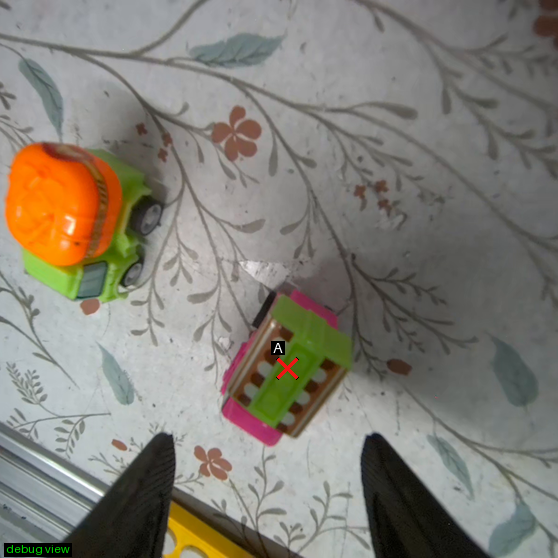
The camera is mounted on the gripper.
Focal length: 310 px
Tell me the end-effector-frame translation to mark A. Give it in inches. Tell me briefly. Estimate: 0.2 inches to the right, 1.1 inches up and 0.1 inches forward.
